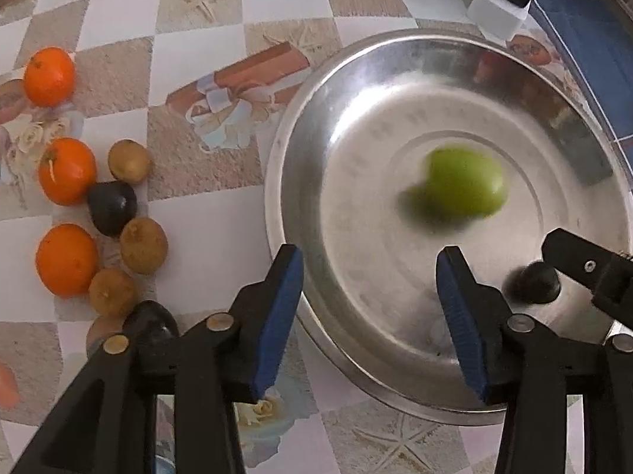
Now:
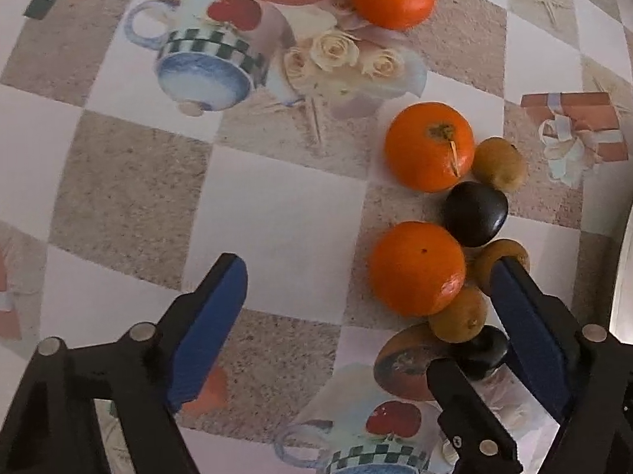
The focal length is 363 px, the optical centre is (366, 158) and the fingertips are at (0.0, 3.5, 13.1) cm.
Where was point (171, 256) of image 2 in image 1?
out of view
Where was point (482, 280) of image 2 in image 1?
[128, 262]
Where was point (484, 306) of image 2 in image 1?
[129, 282]
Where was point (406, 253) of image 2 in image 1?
[44, 249]
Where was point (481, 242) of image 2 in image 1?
[116, 228]
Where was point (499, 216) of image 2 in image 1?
[117, 200]
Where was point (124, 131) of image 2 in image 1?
out of view
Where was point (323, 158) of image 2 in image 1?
[28, 209]
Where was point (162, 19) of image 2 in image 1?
out of view
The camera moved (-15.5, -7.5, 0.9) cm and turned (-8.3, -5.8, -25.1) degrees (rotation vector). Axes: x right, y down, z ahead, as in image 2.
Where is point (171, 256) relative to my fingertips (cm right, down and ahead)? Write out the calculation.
Same point in image 1: out of view, so can't triangulate
Depth ≈ 12.2 cm
Right of the camera ≈ -7.5 cm
Down from the camera ≈ 3.8 cm
From the fingertips = (right, down, depth) − fingertips = (-7.5, 3.8, 12.2) − (0.0, 3.5, 13.1) = (-7.5, 0.3, -0.9) cm
Would the fingertips close on that exact spot? no
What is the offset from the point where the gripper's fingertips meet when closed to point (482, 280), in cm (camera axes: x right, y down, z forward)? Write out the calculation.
Same point in image 1: (128, 262)
Lens distortion: too large to triangulate
Depth ≈ 14.3 cm
Right of the camera ≈ 5.0 cm
Down from the camera ≈ 5.2 cm
From the fingertips = (right, down, depth) − fingertips = (5.0, 5.2, 14.3) − (0.0, 3.5, 13.1) = (5.0, 1.7, 1.2) cm
Would the fingertips close on that exact spot? no
